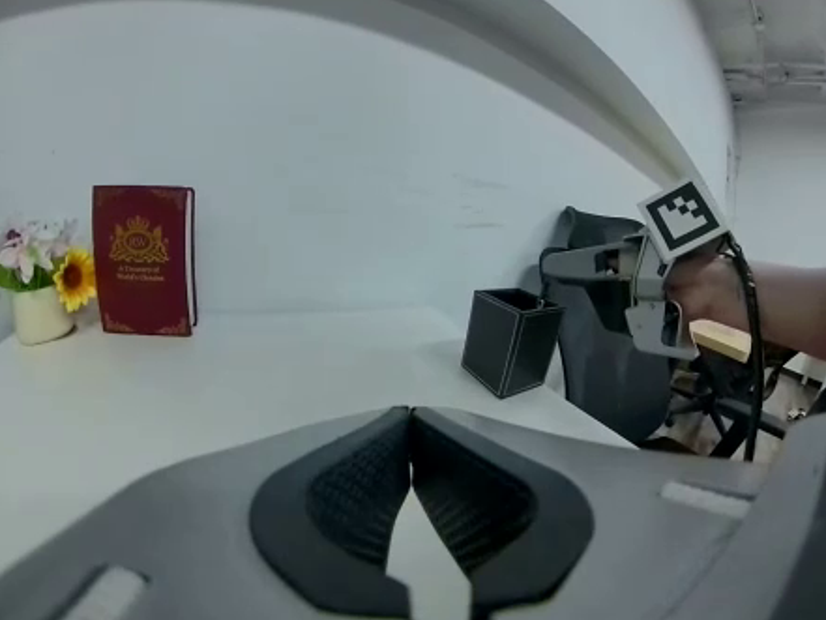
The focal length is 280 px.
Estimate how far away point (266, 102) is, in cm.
41.5
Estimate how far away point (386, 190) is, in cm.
55.2
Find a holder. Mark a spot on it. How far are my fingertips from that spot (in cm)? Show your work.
Where the fingertips would meet: pixel (428, 403), depth: about 11.0 cm
Holder: pixel (512, 339), depth: about 31.2 cm
Ahead = object depth - fingertip depth = 31.2 - 11.0 = 20.2 cm
Right of the fingertips: about 11.2 cm
Down from the fingertips: about 2.4 cm
Total distance = sqrt(ahead^2 + right^2 + down^2) = sqrt(20.2^2 + 11.2^2 + 2.4^2) = 23.2 cm
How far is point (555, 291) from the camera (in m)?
0.686
